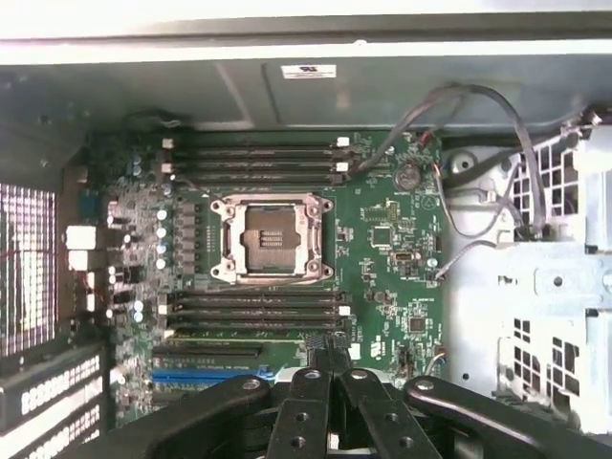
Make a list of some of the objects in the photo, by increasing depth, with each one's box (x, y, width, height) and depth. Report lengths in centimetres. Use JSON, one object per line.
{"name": "black cable", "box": [356, 84, 190, 149], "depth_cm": 22.6}
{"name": "metal drive bracket", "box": [498, 242, 114, 77], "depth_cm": 23.4}
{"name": "black cable", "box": [434, 240, 63, 40], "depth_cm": 29.5}
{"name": "blue PCIe slot", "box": [151, 368, 123, 15], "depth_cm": 31.2}
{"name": "black RAM slot", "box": [169, 290, 181, 13], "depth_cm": 31.4}
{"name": "green motherboard", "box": [81, 131, 363, 295], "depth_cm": 31.5}
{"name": "black RAM slot", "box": [152, 342, 111, 17], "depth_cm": 31.5}
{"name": "black RAM slot", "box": [167, 320, 175, 12], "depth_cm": 31.7}
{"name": "metal CPU socket", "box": [210, 193, 123, 92], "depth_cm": 31.8}
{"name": "black RAM slot", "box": [172, 298, 161, 16], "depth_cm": 31.8}
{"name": "black RAM slot", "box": [168, 310, 171, 12], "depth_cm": 31.8}
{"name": "black RAM slot", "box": [173, 162, 161, 14], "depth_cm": 31.9}
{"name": "black RAM slot", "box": [171, 151, 183, 12], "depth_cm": 31.9}
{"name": "black RAM slot", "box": [172, 143, 174, 14], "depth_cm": 32.0}
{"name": "black RAM slot", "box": [188, 174, 157, 13], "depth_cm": 32.1}
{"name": "black cable", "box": [434, 165, 84, 74], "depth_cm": 32.3}
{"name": "black cable", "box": [443, 148, 77, 41], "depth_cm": 33.0}

